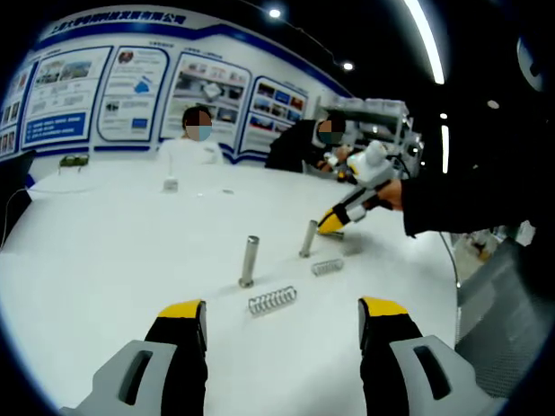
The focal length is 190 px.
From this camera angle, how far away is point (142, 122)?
4.771 ft

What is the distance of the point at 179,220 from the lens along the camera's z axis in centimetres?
29.6

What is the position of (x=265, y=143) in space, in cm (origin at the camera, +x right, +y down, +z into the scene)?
(-16.6, -88.1, 248.4)

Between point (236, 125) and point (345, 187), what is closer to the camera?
point (345, 187)

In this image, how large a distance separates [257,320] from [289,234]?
207 mm

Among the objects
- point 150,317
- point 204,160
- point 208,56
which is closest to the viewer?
point 150,317

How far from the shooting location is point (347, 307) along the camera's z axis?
185 millimetres

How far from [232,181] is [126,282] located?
1.884 ft

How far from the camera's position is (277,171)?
125.4 centimetres

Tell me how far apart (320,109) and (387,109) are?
1.173 m

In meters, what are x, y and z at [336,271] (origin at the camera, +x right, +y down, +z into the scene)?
(0.085, 0.092, 0.256)

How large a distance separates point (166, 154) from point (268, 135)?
1614mm

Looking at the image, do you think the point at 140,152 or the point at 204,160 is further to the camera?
the point at 140,152

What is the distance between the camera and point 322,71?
249.7 centimetres

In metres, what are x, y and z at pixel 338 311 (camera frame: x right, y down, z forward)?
(0.066, 0.113, 0.178)

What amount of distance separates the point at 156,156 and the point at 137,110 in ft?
1.873

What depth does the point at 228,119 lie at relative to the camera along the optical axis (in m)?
2.045

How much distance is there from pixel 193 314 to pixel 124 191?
429 mm

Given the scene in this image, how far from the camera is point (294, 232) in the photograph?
36.2 cm

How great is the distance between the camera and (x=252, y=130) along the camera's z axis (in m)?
2.301

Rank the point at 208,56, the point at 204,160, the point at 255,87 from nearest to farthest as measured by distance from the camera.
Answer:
the point at 204,160 < the point at 208,56 < the point at 255,87

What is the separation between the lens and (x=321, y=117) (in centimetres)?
286.3
